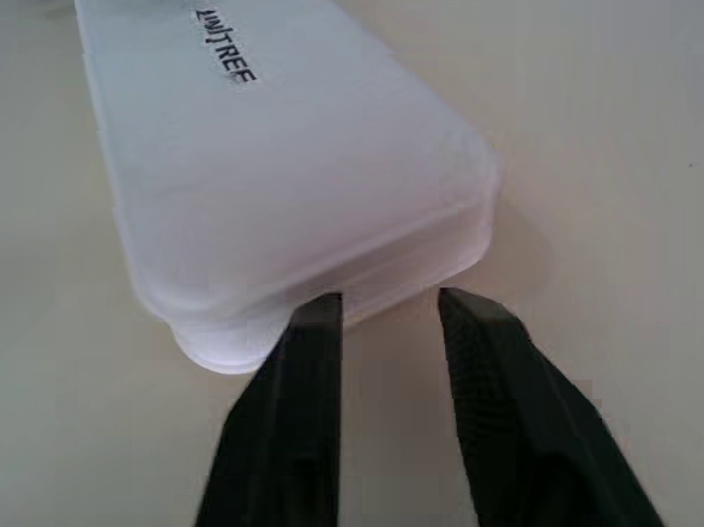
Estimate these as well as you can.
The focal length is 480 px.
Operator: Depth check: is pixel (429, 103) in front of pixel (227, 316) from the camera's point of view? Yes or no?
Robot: No.
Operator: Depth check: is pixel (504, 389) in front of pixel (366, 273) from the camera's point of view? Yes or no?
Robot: Yes.
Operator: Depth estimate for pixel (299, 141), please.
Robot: Approximately 0.111 m.
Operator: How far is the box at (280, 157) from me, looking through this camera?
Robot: Approximately 0.108 m.
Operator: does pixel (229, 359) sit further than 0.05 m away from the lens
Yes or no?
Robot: Yes.
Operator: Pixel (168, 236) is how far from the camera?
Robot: Approximately 0.095 m.
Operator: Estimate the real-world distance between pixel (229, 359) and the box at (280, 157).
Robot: Approximately 0.047 m.
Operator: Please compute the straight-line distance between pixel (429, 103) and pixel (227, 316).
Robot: Approximately 0.073 m.
